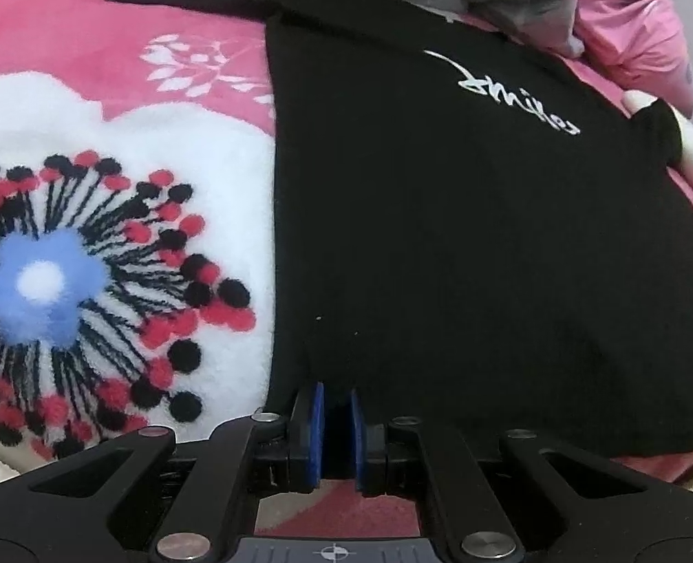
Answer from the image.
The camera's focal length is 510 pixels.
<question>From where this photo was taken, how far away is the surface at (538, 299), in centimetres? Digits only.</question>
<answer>22.8</answer>
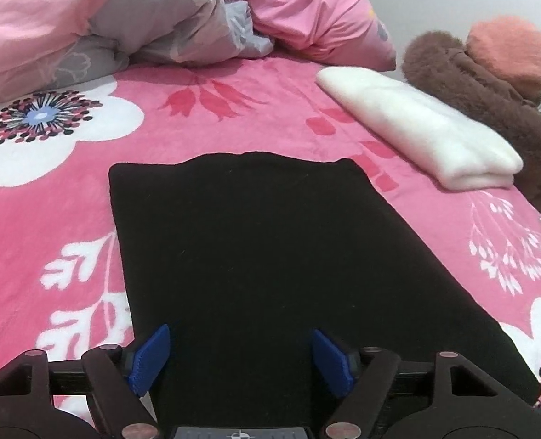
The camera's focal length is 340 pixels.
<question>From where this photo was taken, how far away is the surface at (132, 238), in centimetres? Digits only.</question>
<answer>19.3</answer>
